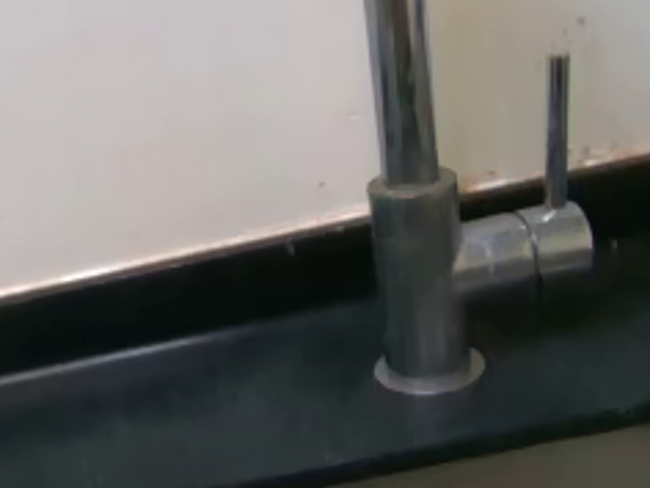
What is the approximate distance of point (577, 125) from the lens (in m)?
0.555

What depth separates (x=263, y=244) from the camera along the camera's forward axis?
512 mm

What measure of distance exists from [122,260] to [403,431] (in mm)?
191

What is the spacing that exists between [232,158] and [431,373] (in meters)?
0.159

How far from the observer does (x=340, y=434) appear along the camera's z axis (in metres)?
0.418

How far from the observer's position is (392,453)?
397 mm

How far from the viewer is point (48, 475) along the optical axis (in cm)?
41.1

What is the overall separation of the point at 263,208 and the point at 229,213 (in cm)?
1.9

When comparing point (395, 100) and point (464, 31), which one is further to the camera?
point (464, 31)

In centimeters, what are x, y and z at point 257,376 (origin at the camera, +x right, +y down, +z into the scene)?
(-3.6, 6.9, 47.5)

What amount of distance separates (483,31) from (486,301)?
143 millimetres

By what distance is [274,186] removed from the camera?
515 millimetres

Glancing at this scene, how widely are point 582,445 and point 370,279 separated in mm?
166

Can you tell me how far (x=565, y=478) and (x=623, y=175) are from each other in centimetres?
22.1

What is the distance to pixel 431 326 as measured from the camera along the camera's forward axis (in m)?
0.441

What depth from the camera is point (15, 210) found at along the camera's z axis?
48.4cm

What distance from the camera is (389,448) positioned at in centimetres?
40.2

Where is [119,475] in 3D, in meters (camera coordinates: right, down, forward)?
(-0.094, 0.107, 0.405)

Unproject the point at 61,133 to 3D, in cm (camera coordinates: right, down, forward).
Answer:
(-14.1, -6.1, 47.8)
